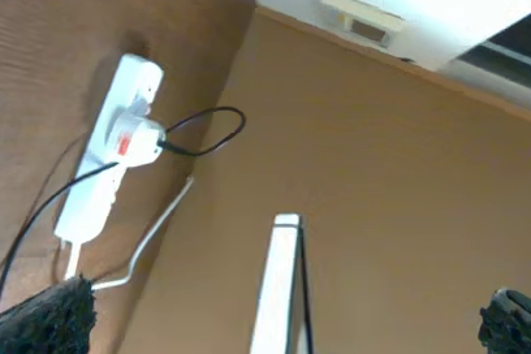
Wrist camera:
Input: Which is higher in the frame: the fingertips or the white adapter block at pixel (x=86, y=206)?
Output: the white adapter block at pixel (x=86, y=206)
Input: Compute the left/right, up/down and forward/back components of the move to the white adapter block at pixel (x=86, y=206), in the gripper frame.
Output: 21.8 centimeters left, 16.3 centimeters down, 29.8 centimeters forward
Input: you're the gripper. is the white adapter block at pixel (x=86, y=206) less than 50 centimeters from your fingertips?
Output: yes
